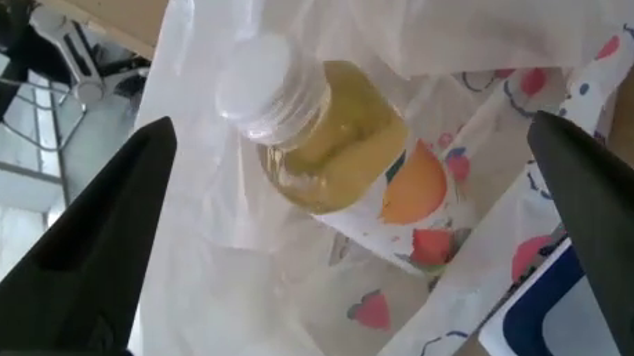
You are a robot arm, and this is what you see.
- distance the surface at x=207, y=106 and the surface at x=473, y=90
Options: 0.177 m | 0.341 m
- 0.177 m
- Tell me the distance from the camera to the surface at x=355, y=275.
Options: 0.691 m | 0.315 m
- 0.315 m
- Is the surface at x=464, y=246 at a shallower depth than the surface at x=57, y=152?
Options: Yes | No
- Yes
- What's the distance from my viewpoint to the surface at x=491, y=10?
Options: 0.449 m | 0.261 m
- 0.261 m
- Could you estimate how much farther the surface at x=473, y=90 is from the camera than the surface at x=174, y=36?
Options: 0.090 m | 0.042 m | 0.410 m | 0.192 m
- 0.090 m
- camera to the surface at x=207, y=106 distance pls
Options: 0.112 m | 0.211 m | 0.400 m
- 0.211 m
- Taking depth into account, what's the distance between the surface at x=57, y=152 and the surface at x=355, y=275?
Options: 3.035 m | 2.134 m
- 3.035 m
